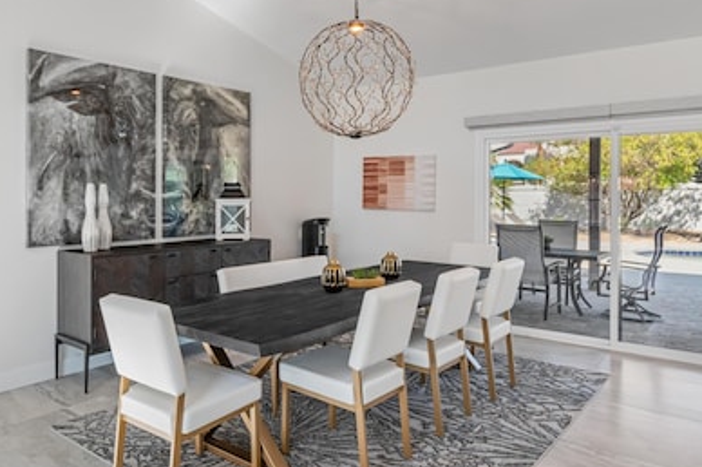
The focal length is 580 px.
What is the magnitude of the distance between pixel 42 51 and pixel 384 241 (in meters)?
3.71

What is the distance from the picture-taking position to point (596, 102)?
5025 mm

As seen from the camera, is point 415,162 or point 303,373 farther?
point 415,162

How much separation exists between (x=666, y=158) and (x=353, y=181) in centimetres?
285

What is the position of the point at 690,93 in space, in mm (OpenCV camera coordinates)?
(2492, -1040, 4668)

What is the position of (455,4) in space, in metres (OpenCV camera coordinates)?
(0.75, -1.69, 4.44)

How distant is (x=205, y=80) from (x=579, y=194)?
3344 millimetres

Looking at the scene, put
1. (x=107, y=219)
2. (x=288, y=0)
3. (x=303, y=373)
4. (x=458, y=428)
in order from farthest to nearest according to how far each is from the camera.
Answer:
(x=288, y=0) > (x=107, y=219) > (x=458, y=428) > (x=303, y=373)

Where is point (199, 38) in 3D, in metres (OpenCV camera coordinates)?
(-1.28, -1.63, 4.77)

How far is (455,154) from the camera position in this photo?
5.72m

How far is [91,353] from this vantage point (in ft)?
11.9

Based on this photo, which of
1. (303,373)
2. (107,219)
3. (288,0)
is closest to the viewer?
(303,373)

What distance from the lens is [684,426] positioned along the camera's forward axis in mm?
3446

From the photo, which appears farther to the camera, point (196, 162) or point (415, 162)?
point (415, 162)

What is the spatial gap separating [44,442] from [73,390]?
836 millimetres

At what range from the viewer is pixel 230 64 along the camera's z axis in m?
5.09

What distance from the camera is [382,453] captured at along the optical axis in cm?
292

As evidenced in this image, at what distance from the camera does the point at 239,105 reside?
5168mm

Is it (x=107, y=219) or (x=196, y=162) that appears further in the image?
(x=196, y=162)

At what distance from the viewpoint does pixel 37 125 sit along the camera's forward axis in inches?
142

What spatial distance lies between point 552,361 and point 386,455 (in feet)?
7.38

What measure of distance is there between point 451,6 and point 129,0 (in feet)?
7.87

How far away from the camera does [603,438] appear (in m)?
3.23
